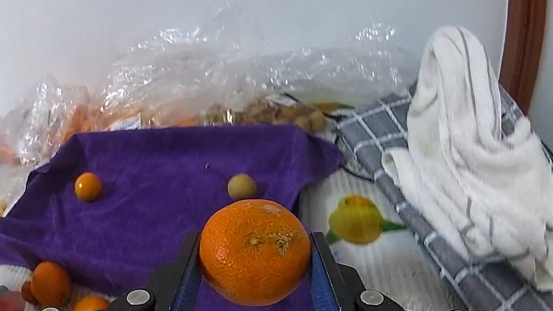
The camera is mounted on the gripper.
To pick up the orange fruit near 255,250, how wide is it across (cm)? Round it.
~4cm

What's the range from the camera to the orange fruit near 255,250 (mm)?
~97mm

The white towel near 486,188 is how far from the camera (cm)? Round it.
~19cm

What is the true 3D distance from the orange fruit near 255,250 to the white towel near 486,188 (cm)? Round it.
~21cm

